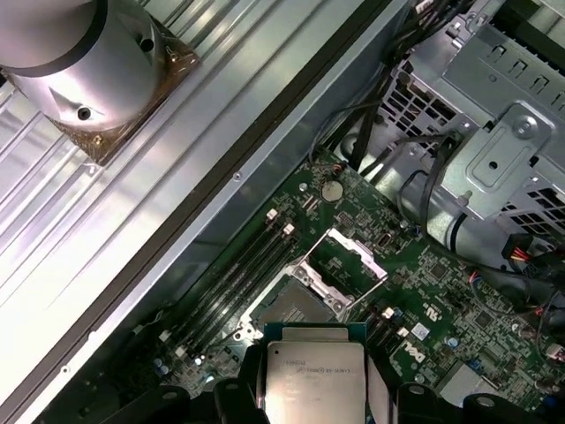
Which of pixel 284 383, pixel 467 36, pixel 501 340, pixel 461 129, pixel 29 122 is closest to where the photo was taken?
pixel 284 383

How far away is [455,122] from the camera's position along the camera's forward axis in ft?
0.889

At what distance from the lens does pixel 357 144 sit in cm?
34.7

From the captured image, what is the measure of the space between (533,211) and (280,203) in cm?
21.9

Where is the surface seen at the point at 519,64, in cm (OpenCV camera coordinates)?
(17.5, -11.4, 25.4)

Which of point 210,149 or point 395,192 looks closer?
point 395,192

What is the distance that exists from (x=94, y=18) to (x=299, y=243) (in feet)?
0.827

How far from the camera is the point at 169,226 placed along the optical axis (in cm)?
18.7

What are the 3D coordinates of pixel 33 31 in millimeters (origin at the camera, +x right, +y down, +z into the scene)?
(-178, -135, 249)

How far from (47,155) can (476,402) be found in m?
0.437

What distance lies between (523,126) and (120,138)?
364 mm

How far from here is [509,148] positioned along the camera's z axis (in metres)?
0.249

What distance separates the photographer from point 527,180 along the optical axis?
262 mm

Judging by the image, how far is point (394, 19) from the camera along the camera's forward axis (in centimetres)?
20.0

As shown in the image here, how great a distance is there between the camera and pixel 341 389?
143 mm

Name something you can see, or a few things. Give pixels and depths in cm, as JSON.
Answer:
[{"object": "cpu cover", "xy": [350, 259], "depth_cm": 32.8}]

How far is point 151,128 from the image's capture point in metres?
0.376

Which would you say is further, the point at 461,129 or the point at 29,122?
the point at 29,122
